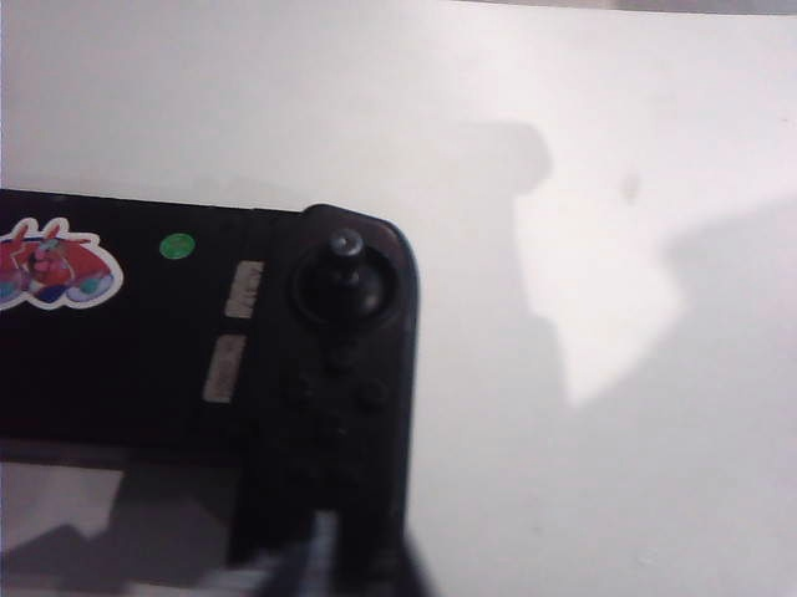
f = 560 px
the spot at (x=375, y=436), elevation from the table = 4.1 centimetres
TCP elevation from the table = 7.6 centimetres
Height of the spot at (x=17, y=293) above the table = 2.9 centimetres
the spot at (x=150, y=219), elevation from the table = 2.9 centimetres
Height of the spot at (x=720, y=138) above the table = 0.0 centimetres
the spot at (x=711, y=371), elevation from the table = 0.0 centimetres
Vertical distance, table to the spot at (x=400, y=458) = 3.9 centimetres
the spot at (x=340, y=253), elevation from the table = 4.9 centimetres
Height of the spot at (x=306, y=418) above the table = 4.1 centimetres
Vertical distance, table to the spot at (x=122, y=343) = 3.0 centimetres
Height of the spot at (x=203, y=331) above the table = 3.0 centimetres
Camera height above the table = 17.8 centimetres
